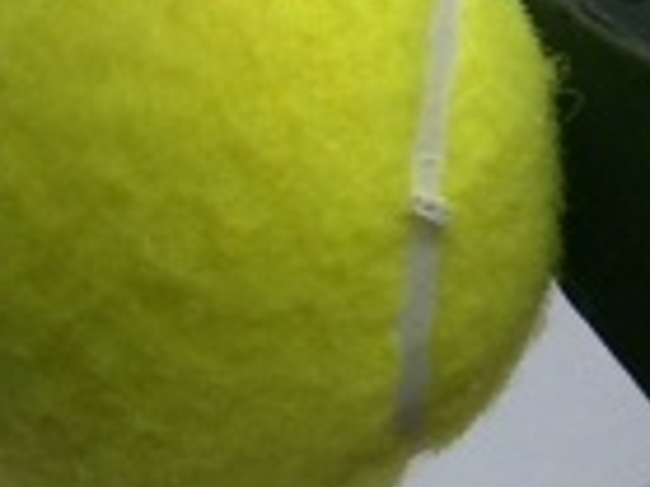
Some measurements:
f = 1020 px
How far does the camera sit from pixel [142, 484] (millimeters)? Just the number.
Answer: 68
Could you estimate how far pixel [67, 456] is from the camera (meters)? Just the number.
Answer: 0.067
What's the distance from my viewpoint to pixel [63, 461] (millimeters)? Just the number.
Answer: 68
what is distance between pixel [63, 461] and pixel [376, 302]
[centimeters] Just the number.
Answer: 2.3
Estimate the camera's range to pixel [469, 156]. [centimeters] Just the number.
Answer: 6.8
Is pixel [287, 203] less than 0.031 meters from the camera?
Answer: No.
